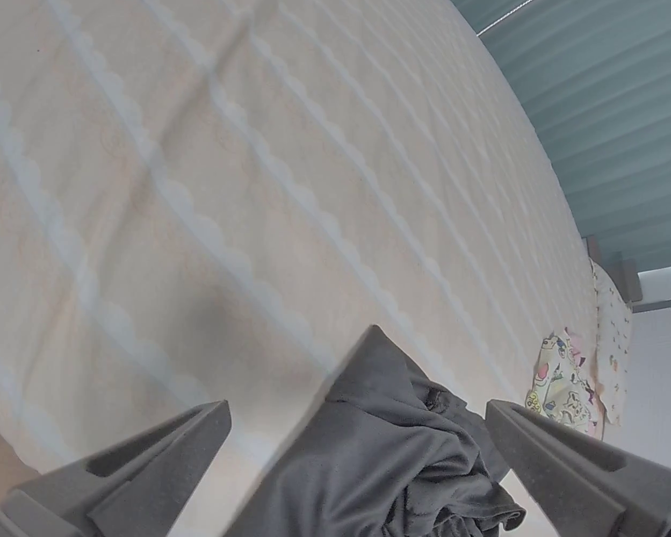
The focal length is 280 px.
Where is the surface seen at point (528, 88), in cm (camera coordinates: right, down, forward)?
(92.5, -88.4, 102.4)

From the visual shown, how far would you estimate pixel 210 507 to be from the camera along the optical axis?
0.13m

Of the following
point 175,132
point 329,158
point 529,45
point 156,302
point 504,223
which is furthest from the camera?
point 529,45

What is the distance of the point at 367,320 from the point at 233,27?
0.962 feet

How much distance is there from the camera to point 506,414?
72mm

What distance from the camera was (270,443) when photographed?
0.16 metres

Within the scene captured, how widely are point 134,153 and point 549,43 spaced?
1594 millimetres

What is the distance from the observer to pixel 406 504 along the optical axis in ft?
0.56

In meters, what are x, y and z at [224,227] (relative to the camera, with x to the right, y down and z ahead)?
(-0.072, -0.026, 0.174)

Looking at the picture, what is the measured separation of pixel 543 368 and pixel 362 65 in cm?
55.9

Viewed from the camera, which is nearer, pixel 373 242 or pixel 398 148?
pixel 373 242

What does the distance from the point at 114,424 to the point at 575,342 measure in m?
0.83

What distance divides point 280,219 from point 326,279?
0.184ft

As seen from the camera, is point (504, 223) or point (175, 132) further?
point (504, 223)

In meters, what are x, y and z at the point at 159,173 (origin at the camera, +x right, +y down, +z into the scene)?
(-0.111, -0.059, 0.154)

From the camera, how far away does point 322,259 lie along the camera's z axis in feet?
0.70

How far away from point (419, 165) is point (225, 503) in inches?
14.32

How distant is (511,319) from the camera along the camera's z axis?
15.26 inches

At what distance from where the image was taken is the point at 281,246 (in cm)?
19.5

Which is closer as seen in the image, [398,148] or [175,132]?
[175,132]

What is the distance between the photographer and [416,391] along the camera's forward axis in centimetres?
22.3

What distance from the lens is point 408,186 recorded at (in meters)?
0.29

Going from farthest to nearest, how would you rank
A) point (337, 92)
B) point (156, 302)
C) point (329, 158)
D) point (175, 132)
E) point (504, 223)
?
point (504, 223) > point (337, 92) > point (329, 158) > point (175, 132) > point (156, 302)
